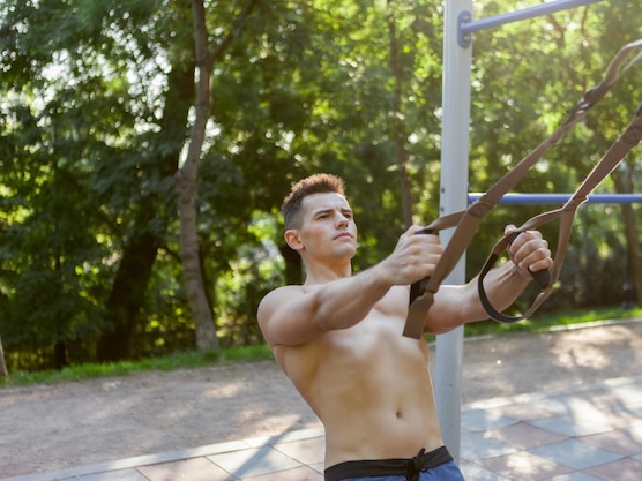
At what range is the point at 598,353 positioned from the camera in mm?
8427

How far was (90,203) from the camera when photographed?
503 inches

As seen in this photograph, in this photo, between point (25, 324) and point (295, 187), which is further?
point (25, 324)

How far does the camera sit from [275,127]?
1337 cm

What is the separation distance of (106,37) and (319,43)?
104 inches

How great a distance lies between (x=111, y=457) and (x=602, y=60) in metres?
10.1

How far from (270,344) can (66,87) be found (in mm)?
9994

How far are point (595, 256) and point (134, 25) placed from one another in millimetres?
16205

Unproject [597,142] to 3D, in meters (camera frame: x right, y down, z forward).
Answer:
(4.35, -1.55, 13.11)

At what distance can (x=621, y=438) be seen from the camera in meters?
4.98

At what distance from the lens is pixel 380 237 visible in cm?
1463

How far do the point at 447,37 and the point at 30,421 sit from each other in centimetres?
389

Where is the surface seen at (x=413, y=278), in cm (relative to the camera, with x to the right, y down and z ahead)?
(21, 8, 184)

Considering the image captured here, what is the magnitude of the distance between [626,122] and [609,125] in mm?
303

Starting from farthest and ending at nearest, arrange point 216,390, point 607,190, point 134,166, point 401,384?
point 607,190 > point 134,166 > point 216,390 > point 401,384

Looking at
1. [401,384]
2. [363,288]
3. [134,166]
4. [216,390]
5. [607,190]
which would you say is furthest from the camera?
[607,190]

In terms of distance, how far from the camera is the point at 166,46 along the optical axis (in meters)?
10.6

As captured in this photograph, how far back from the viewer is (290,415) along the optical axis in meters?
5.77

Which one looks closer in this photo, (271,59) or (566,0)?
(566,0)

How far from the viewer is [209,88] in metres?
9.90

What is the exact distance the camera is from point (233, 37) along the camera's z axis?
32.5 feet

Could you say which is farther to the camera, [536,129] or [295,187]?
[536,129]

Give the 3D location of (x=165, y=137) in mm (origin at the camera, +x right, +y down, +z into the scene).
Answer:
(-2169, -1436, 11722)
